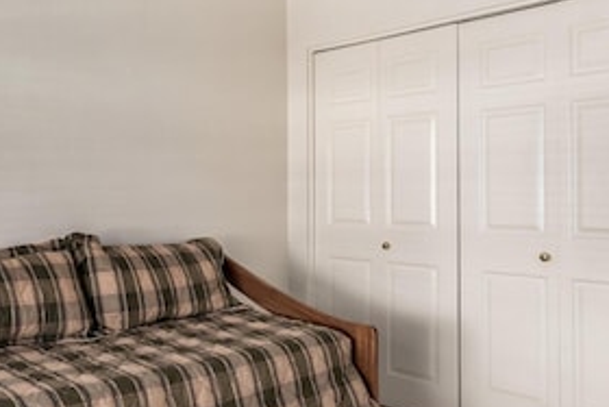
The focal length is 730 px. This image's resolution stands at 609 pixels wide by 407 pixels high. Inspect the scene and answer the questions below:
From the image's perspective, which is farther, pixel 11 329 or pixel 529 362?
pixel 529 362

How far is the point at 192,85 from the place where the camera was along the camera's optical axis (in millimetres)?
3462

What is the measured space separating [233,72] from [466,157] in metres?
1.17

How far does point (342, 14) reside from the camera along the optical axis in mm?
3672

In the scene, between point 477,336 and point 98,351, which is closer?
point 98,351

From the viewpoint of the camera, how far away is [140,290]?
285 cm

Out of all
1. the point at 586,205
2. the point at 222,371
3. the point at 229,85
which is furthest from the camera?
the point at 229,85

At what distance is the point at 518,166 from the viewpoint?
3.21 m

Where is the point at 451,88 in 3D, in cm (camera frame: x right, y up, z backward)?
(61, 50, -339)

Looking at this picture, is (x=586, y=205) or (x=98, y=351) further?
(x=586, y=205)

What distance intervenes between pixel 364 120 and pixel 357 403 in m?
1.45

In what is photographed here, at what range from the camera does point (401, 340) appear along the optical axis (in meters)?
3.62

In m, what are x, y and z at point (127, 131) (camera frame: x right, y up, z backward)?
(-0.80, 0.32, -3.21)

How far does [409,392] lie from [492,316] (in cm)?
59

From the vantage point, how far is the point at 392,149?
359 cm

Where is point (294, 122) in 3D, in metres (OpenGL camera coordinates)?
(-0.07, 0.42, -3.88)

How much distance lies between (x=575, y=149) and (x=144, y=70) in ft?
5.88

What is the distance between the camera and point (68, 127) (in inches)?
118

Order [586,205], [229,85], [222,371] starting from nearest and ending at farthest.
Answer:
[222,371]
[586,205]
[229,85]

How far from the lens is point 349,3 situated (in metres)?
3.65

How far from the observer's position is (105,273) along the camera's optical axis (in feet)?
9.18

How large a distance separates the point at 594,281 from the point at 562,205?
12.1 inches

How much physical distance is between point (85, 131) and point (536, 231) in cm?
189
